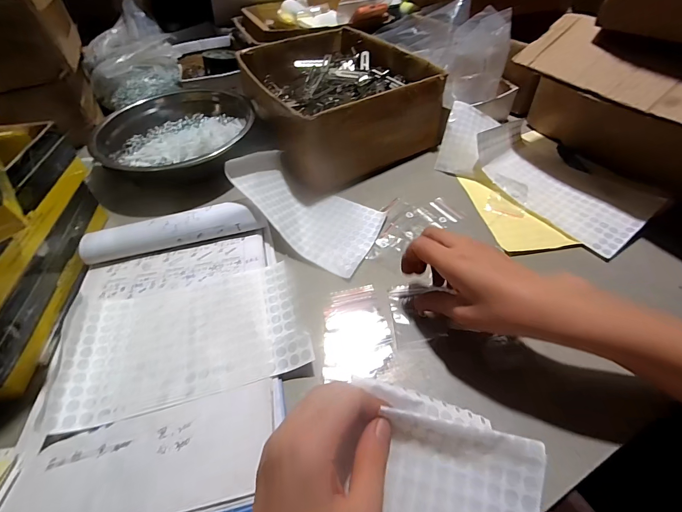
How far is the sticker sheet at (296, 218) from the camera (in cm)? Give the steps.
Edge pixels: (225, 164), (371, 248)
Physical span ≈ 22.6 cm
Span in pixels = √((371 − 225)² + (248 − 164)²) = 168 px
Focal length ≈ 340 px
Distance = focal length × physical span / span in pixels = 340 × 22.6 / 168 = 45.7 cm
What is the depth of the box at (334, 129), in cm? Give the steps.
Edge pixels: (241, 81), (446, 81)
Physical span ≈ 37.2 cm
Span in pixels = 446 − 241 = 205 px
Distance = focal length × physical span / span in pixels = 340 × 37.2 / 205 = 61.7 cm
